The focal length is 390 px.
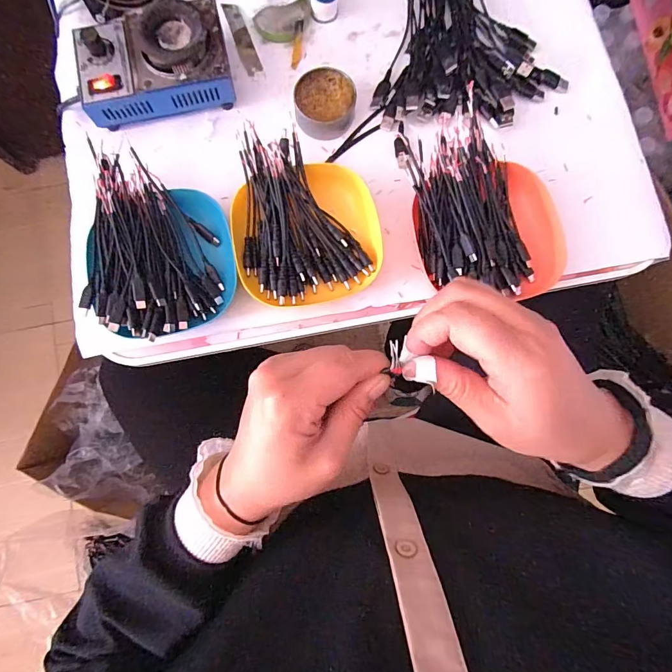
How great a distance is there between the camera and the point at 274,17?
43.3 centimetres

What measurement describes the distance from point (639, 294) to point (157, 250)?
78.6cm

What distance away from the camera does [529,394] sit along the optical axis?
7.75 inches

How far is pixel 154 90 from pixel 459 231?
0.33 metres

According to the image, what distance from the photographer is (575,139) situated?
1.393 feet

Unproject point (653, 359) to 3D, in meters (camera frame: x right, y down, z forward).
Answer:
(0.502, 0.038, 0.643)

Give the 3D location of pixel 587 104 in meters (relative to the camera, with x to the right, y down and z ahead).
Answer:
(0.269, -0.248, 0.431)

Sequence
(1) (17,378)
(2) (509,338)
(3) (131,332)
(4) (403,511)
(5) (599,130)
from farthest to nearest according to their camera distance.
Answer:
(1) (17,378)
(5) (599,130)
(3) (131,332)
(4) (403,511)
(2) (509,338)

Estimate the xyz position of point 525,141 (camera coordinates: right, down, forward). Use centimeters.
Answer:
(20.0, -20.6, 42.2)

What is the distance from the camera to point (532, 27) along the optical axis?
1.448 feet

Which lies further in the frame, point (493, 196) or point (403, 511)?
point (493, 196)

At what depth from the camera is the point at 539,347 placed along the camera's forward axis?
19.5 cm

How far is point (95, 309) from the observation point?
1.124 ft

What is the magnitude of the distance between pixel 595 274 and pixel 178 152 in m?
0.45

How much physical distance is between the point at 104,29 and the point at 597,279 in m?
0.56

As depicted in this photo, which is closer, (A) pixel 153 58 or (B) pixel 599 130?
(A) pixel 153 58

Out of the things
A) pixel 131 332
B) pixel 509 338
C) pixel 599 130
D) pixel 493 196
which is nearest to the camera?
pixel 509 338

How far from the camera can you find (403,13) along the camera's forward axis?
0.44 meters

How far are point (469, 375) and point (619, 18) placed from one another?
971mm

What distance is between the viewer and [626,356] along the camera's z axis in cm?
64.0

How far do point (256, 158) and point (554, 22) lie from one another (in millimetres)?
364

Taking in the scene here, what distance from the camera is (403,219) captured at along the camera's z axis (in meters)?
0.41

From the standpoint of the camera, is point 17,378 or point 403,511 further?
point 17,378
